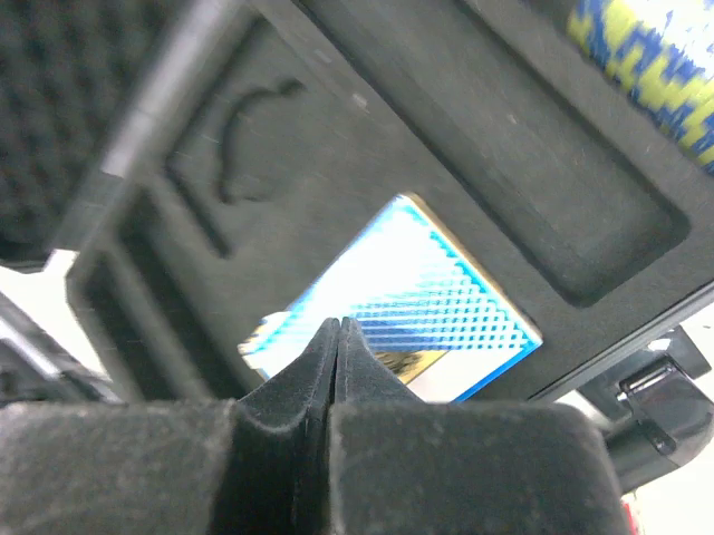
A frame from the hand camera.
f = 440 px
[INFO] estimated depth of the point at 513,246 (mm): 144
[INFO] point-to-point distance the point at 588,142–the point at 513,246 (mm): 46
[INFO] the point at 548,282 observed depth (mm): 140
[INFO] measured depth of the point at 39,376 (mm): 382
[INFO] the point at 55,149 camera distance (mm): 239
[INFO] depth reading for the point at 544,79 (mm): 137
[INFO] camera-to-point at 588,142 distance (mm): 149
